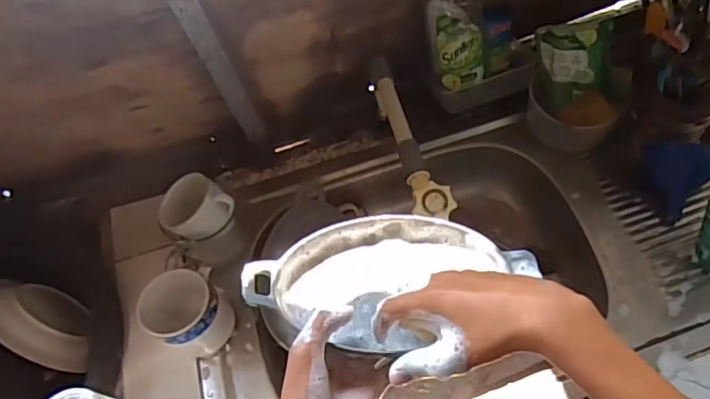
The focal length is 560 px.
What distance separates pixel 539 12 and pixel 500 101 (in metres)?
0.147

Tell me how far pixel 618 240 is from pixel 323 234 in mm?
436

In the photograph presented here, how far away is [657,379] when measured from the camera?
1.087ft

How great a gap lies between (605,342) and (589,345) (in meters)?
0.011

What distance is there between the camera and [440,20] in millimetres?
731

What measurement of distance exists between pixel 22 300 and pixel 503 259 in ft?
2.165

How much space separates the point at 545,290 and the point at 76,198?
2.663ft

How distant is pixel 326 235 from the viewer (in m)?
0.532

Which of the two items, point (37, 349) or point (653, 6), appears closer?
point (653, 6)

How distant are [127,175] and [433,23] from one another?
1.741 feet

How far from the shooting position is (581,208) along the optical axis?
0.759 metres

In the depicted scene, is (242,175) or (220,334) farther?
(242,175)

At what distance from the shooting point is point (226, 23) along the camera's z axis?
71.7 centimetres

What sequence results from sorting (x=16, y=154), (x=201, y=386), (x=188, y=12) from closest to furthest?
(x=188, y=12) → (x=201, y=386) → (x=16, y=154)

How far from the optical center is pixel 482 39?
76.6cm

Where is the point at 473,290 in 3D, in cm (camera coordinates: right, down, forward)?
(8.8, 6.7, 39.9)

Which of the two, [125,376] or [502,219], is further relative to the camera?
[502,219]

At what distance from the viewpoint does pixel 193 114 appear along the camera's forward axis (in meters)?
0.850

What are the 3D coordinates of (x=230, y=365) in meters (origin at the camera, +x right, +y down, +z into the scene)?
(-0.153, 0.212, 0.733)

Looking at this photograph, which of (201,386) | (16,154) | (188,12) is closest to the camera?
(188,12)

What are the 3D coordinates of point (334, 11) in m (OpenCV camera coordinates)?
(-0.022, -0.249, 0.752)

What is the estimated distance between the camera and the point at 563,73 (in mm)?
764

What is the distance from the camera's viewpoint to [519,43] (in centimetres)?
88.9
